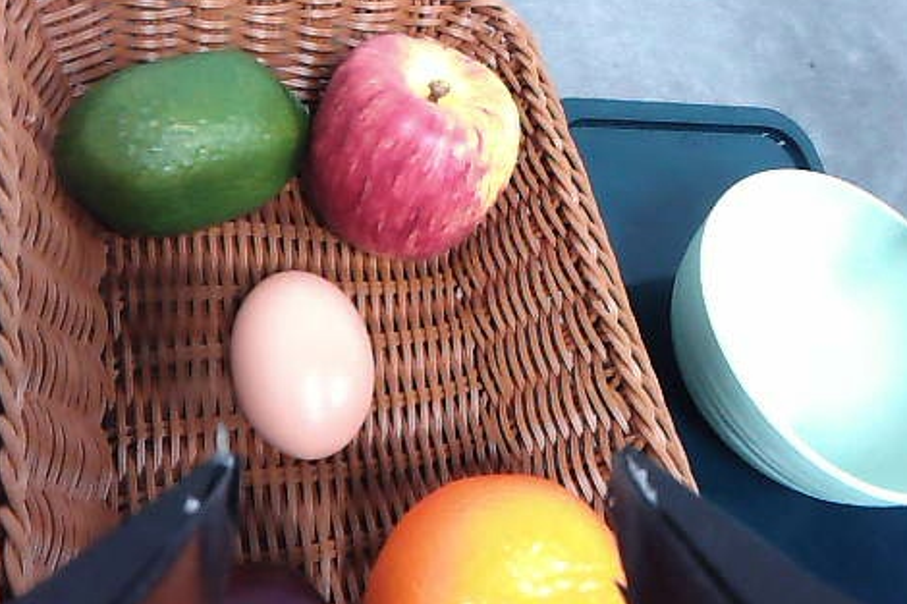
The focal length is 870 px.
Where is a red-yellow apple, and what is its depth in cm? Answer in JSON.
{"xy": [415, 132], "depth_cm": 27.5}
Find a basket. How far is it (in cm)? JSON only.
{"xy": [510, 350], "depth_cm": 31.6}
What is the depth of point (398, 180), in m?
0.281
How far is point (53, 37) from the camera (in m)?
0.289
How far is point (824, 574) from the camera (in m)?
0.350
